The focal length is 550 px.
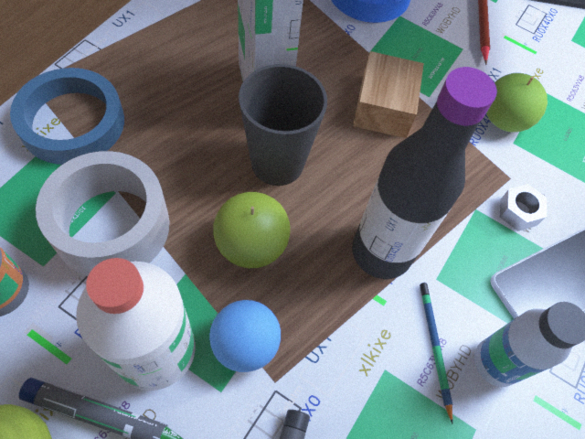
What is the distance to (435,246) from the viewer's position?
52.2 centimetres

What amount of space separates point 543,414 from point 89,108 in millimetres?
517

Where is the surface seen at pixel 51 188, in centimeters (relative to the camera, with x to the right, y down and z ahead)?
(-20.3, -2.6, 46.6)

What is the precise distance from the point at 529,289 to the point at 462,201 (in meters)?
0.107

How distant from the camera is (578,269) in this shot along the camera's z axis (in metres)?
0.513

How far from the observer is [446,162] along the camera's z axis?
1.157 ft

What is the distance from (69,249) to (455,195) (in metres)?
0.303

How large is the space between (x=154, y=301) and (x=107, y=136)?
0.809 ft

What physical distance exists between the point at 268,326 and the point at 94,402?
0.145 m

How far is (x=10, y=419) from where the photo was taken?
376 millimetres

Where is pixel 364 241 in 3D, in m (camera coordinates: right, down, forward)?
(0.062, 0.019, 0.471)

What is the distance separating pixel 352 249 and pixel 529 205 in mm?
192

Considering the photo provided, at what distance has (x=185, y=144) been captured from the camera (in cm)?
55.4

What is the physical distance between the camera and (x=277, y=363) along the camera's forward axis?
46.1cm

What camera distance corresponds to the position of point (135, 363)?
35.9 cm

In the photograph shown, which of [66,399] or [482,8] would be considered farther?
[482,8]

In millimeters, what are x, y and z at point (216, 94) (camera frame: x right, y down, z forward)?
(-81, -133, 586)

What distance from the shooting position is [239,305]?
0.429 metres

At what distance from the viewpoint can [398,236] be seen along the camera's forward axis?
16.69 inches
